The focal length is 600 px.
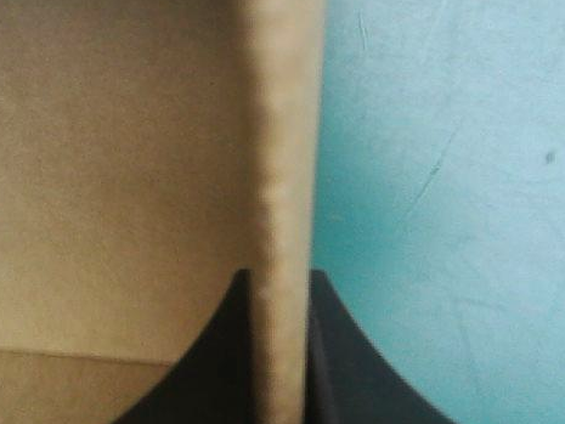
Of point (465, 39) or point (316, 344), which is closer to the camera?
point (316, 344)

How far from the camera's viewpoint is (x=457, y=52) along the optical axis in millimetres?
195

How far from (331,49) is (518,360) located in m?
0.121

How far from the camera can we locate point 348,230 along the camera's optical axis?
0.680 ft

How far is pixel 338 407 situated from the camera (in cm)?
7.6

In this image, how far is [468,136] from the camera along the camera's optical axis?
0.199m

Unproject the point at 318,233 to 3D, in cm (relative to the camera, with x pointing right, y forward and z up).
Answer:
(1.3, 20.8, -0.7)

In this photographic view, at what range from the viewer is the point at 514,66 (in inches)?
7.64

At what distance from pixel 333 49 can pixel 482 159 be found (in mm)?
62

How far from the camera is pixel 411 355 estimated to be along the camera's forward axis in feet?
0.696

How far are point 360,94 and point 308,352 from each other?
0.126 meters

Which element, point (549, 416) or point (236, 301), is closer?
point (236, 301)

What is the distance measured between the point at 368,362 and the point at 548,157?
0.139 m

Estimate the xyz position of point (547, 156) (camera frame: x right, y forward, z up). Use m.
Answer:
(0.086, 0.198, 0.018)

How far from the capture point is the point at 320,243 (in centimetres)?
20.9

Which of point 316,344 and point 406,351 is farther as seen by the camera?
point 406,351

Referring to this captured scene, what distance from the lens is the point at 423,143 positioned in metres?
0.200

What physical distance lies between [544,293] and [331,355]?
0.141 metres

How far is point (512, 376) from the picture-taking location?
210 mm

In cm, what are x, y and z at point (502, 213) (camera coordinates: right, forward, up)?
(7.3, 20.2, 0.0)
